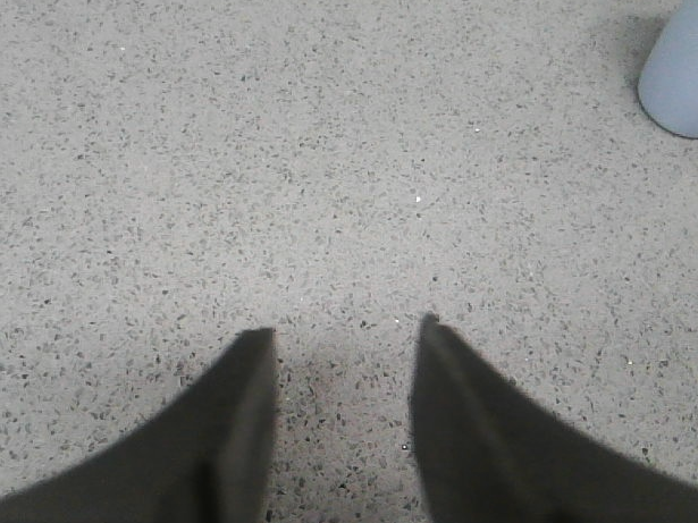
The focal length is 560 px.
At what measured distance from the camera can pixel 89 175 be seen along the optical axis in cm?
25.3

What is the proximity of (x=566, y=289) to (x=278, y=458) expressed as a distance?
0.150 meters

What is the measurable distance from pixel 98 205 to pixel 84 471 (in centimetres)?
20.2

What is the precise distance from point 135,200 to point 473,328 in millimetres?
163

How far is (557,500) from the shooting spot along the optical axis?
6.4 centimetres

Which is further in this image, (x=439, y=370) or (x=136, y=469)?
(x=439, y=370)

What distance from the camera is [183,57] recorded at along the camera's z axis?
285 mm

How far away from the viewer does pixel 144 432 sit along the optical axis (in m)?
0.079

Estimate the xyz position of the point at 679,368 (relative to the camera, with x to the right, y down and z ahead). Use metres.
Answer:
(0.148, 0.048, 0.256)

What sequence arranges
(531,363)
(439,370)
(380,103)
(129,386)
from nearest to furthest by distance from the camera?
(439,370)
(129,386)
(531,363)
(380,103)

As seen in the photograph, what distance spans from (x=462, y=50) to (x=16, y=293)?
25.5 centimetres

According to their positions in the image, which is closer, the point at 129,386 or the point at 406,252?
the point at 129,386

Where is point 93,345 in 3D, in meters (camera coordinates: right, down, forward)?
(-0.102, 0.033, 0.226)

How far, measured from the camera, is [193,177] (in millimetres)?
260

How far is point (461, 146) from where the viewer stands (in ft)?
0.943

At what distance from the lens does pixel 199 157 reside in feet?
0.868

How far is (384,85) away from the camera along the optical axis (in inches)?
11.65

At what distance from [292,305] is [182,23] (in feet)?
0.553

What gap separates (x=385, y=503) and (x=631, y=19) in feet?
1.035

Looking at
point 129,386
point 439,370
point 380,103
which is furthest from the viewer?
point 380,103

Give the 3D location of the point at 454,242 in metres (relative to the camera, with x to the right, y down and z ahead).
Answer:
(0.050, -0.009, 0.266)

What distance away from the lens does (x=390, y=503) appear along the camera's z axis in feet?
0.719

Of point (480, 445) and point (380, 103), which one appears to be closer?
point (480, 445)
